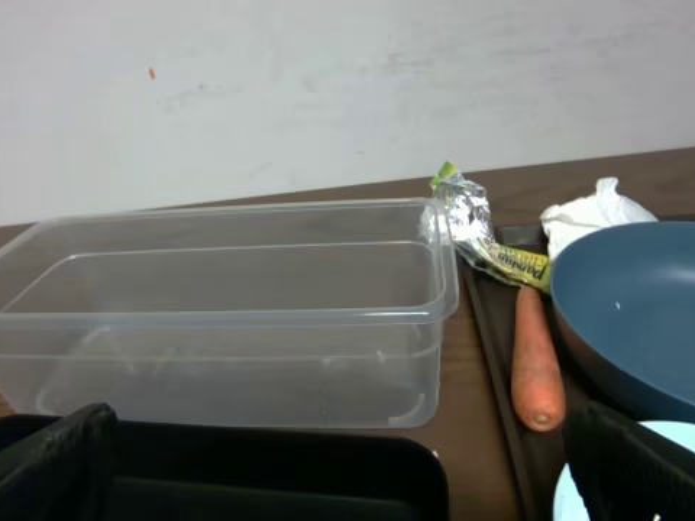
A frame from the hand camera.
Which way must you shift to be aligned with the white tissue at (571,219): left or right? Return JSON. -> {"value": "right"}
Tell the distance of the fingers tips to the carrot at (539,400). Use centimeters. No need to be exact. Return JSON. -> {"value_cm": 20}
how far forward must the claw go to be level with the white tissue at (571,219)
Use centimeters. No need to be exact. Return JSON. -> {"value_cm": 33}
